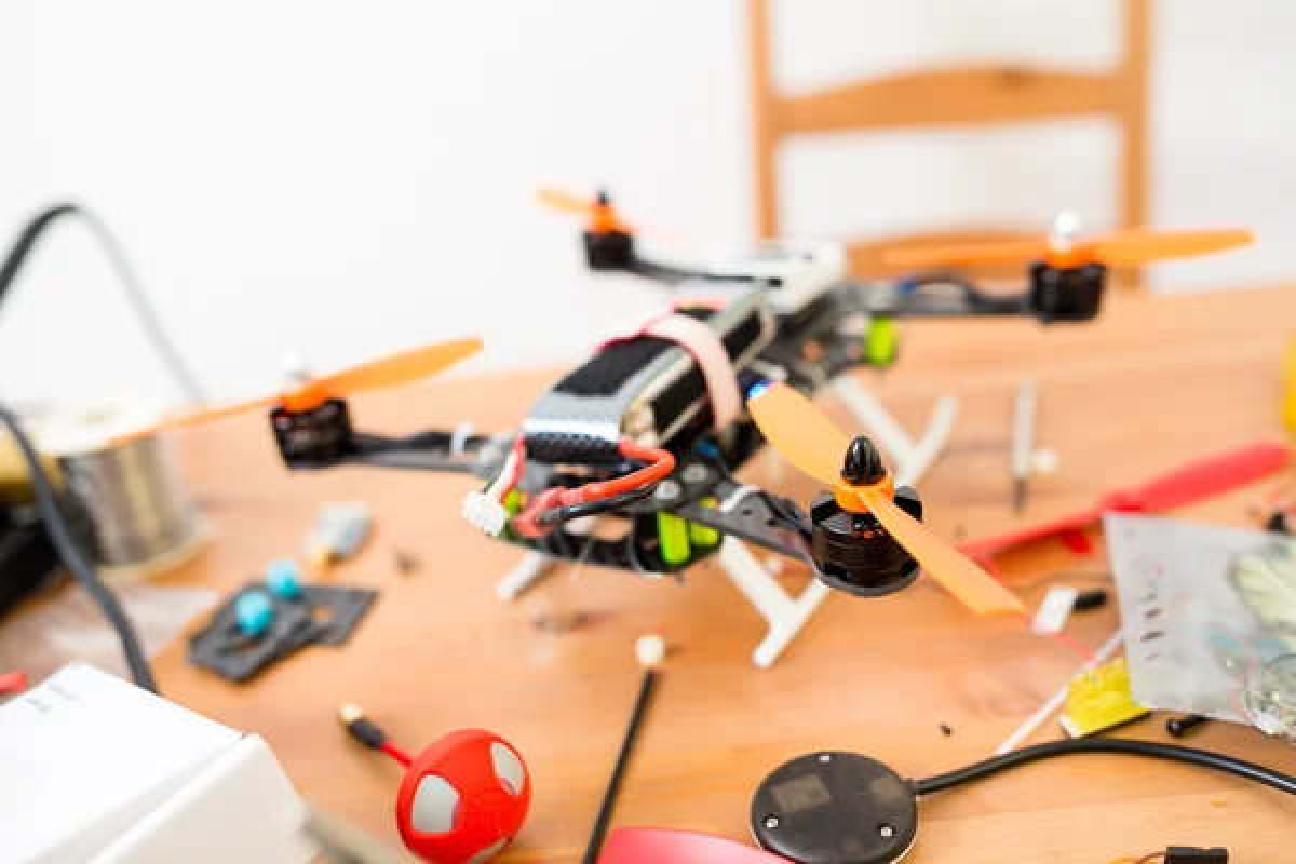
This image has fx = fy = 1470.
What's your best estimate of how long the black motor bell at column 862, row 534 is?
(A) 4.2 centimetres
(B) 2.1 centimetres
(A) 4.2 centimetres

will need to grip the metal tool, how wide is it
0.8 centimetres

Determine the physical width of the black motor bell at column 862, row 534.
(A) 1.5 centimetres
(B) 2.9 centimetres
(B) 2.9 centimetres

what is distance of the black motor bell at column 862, row 534 to the camera
(A) 19.0 centimetres
(B) 39.0 centimetres
(B) 39.0 centimetres

Estimate the distance that separates the black motor bell at column 862, row 534 and the red plastic object at column 1154, row 493.
(A) 16.8 centimetres
(B) 29.0 centimetres
(A) 16.8 centimetres

How long would the wire spool at column 122, row 489 be if I held it up to a ruler?
(A) 24.2 centimetres
(B) 12.9 centimetres
(C) 6.9 centimetres
(D) 45.2 centimetres
(C) 6.9 centimetres

Not the pixel distance, the real one: how far is the red wire at column 597, row 487 from the wire spool at column 122, row 489?
(A) 14.5 centimetres
(B) 9.1 centimetres
(C) 23.3 centimetres
(C) 23.3 centimetres

